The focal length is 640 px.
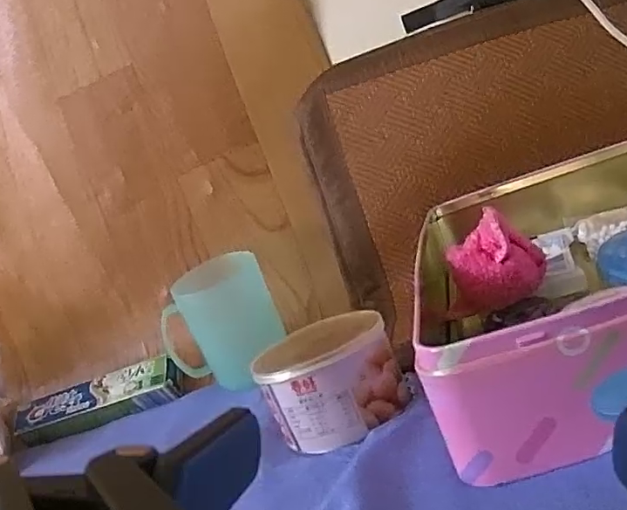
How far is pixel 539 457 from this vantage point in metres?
0.248

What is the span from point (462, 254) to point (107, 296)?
403mm

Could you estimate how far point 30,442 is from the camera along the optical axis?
60.6 centimetres

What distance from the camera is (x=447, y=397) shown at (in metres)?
0.251

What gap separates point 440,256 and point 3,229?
1.526 ft

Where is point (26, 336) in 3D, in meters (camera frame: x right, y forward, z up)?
(-0.321, 0.670, -0.087)

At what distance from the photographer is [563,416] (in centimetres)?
24.0

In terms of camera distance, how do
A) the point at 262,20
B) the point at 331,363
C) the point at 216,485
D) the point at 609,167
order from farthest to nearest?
the point at 262,20 → the point at 609,167 → the point at 331,363 → the point at 216,485

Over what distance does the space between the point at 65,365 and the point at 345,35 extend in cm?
44.7

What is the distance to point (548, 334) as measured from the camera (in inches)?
9.18

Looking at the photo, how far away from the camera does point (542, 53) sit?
1.736ft

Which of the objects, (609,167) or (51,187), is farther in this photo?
(51,187)

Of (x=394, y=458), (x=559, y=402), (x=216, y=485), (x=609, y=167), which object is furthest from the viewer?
(x=609, y=167)

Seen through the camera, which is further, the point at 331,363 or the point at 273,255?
the point at 273,255

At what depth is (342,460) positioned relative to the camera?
1.096 feet

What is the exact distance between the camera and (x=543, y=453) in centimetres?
24.7

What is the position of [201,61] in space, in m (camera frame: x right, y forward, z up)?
(-0.108, 0.584, 0.178)

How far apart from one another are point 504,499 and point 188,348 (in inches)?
14.09

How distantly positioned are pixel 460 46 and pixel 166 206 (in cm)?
31.1

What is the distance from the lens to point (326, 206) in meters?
0.580

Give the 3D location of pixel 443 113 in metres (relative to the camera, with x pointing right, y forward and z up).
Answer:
(0.110, 0.547, 0.123)

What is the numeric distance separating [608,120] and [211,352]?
1.322ft
